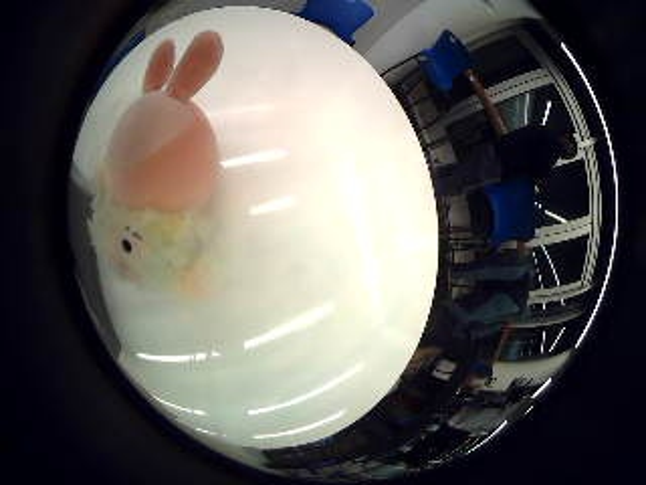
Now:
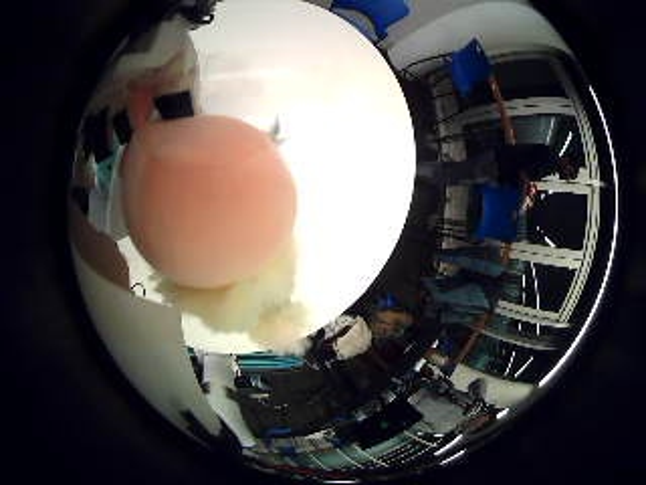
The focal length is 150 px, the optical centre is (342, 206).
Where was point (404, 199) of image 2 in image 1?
[432, 255]
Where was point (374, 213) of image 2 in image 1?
[397, 302]
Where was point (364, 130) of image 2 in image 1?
[357, 168]
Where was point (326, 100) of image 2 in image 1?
[272, 125]
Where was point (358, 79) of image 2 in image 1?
[330, 83]
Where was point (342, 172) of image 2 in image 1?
[332, 267]
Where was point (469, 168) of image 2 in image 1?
[473, 172]
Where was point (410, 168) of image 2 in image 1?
[431, 207]
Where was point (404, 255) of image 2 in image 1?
hidden
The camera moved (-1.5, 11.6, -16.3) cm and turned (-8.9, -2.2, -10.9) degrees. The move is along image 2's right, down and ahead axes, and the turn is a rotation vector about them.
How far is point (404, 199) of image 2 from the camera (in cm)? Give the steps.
In image 1: (432, 255)
Lens distortion: too large to triangulate
Estimated depth ≈ 44.3 cm
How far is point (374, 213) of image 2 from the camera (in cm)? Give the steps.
In image 1: (397, 302)
Lens distortion: too large to triangulate
Estimated depth ≈ 38.7 cm
